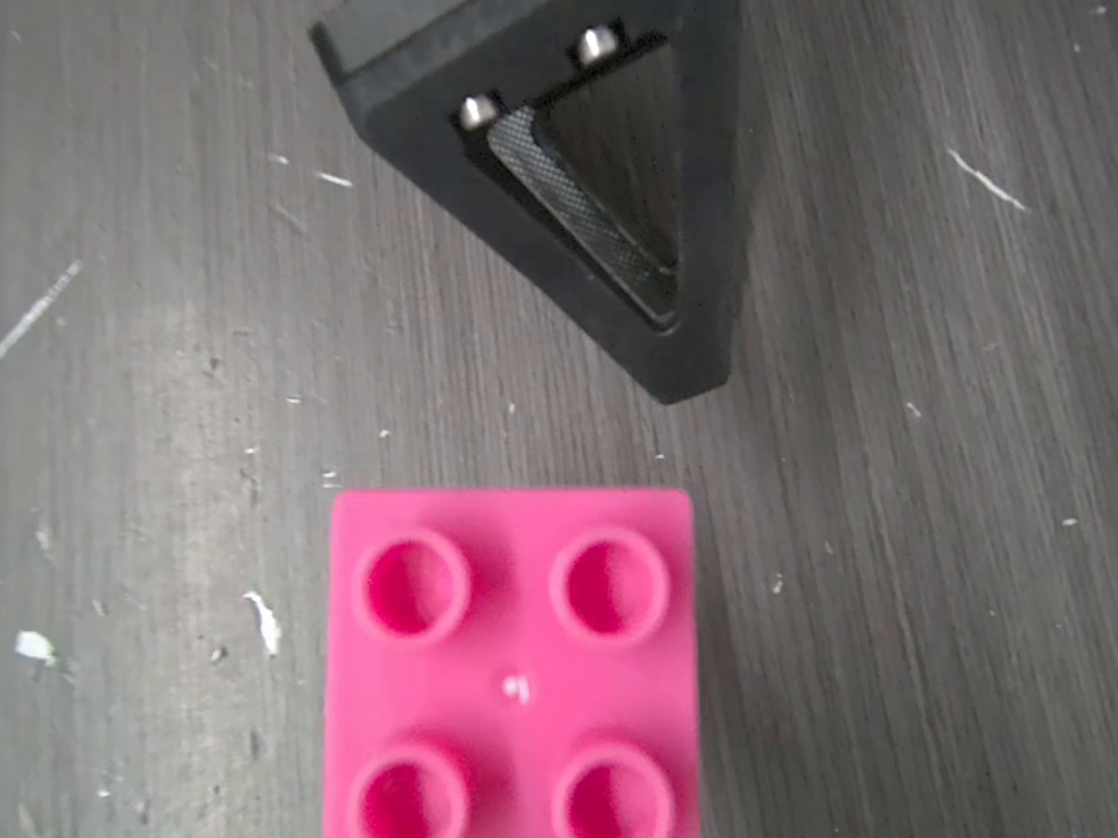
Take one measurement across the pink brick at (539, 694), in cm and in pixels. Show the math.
Actual size ≈ 3.3 cm
Opposite edges: (326, 694), (696, 694)
Size in pixels = 696 − 326 = 370 px
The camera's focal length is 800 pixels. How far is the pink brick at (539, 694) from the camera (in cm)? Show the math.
Distance = focal length × actual size / size in pixels = 800 × 3.3 / 370 = 7.1 cm
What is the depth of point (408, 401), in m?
0.20
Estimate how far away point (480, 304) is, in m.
0.21
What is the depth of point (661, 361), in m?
0.15
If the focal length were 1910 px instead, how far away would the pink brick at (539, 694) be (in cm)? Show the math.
Distance = focal length × actual size / size in pixels = 1910 × 3.3 / 370 = 17.0 cm
